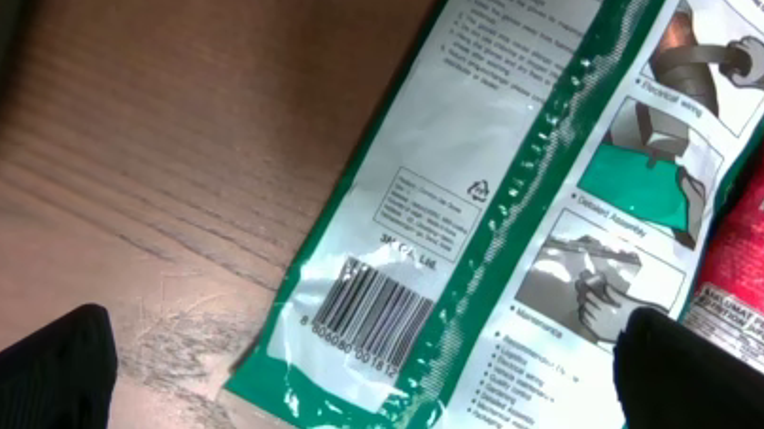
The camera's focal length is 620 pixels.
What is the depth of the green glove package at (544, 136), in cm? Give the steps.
Actual size ~ 12.5 cm
Edge pixels: (411, 63), (708, 226)
Size in the image = sqrt((708 - 411)**2 + (226 - 63)**2) = 339 px
Depth = focal length * actual size / size in the image = 620 * 12.5 / 339 = 22.9 cm
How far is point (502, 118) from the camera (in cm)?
23.0
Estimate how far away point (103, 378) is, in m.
0.096
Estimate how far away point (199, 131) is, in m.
0.237
